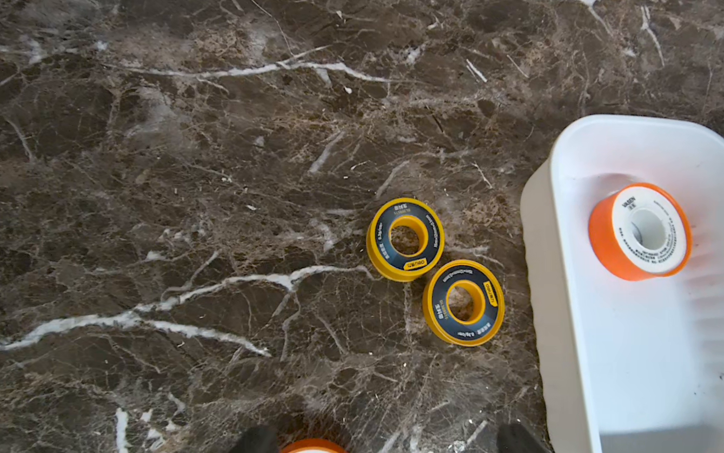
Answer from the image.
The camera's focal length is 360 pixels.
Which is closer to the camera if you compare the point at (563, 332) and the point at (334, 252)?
The point at (563, 332).
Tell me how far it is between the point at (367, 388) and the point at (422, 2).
31.7 centimetres.
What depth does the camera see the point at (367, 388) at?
24.5 centimetres.
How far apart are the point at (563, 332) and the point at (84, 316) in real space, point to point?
30.1 centimetres.
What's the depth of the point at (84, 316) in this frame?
24.1 centimetres.
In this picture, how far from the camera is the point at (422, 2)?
34.1 centimetres.
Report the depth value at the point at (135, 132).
27.8 centimetres.
